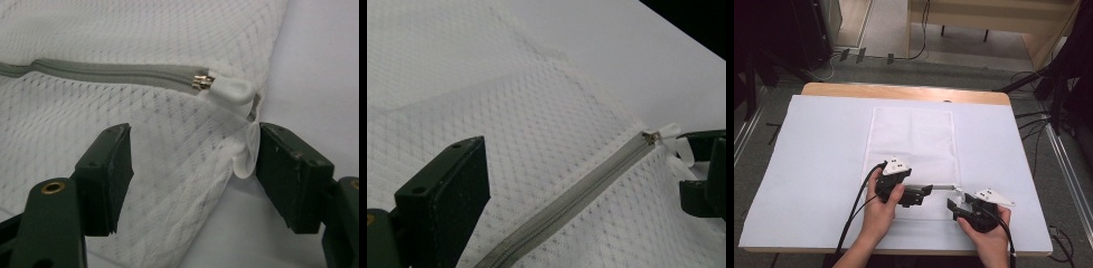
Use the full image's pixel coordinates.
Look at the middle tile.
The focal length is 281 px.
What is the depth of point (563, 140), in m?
0.201
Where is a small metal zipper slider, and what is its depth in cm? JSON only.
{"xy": [650, 137], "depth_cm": 21.9}
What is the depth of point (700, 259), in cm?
17.6
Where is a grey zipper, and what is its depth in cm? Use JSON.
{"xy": [554, 217], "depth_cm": 16.0}
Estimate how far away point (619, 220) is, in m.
0.169
